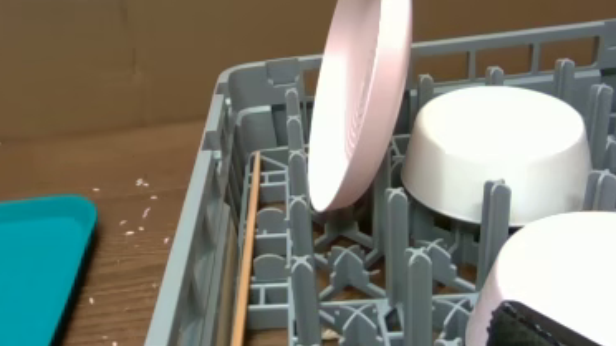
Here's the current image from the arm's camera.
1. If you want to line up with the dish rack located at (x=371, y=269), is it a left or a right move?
Right
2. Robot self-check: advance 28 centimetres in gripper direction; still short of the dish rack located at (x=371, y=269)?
No
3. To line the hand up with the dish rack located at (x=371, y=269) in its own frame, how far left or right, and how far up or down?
Right by 9.4 centimetres, then down by 16.2 centimetres
